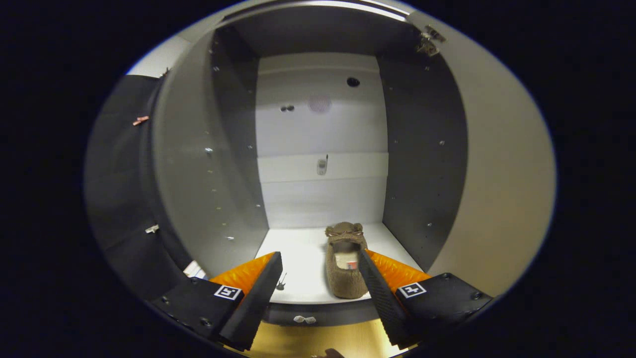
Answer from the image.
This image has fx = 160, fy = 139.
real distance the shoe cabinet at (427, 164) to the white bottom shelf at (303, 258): 0.323 meters
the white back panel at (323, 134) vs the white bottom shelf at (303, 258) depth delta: 0.080 meters
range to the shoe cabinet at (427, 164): 0.244 meters
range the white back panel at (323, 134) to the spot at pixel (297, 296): 0.403 meters
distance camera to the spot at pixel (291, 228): 0.447 meters
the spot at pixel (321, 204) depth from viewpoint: 0.440 meters
